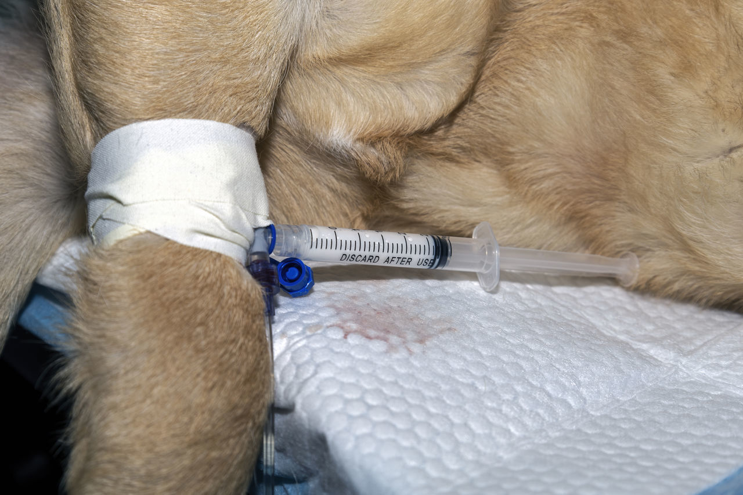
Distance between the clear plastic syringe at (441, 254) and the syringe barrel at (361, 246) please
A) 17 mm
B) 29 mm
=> B) 29 mm
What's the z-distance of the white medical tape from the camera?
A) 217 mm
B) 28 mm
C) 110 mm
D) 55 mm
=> A) 217 mm
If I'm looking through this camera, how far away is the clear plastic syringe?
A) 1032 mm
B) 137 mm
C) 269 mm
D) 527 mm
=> C) 269 mm
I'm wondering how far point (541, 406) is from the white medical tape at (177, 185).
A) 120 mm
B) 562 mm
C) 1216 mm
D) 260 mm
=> A) 120 mm
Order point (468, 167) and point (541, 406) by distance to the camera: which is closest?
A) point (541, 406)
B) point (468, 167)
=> A) point (541, 406)
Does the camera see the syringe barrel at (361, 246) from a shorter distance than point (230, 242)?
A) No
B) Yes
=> A) No
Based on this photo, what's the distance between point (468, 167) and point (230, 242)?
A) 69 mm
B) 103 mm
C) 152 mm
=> B) 103 mm
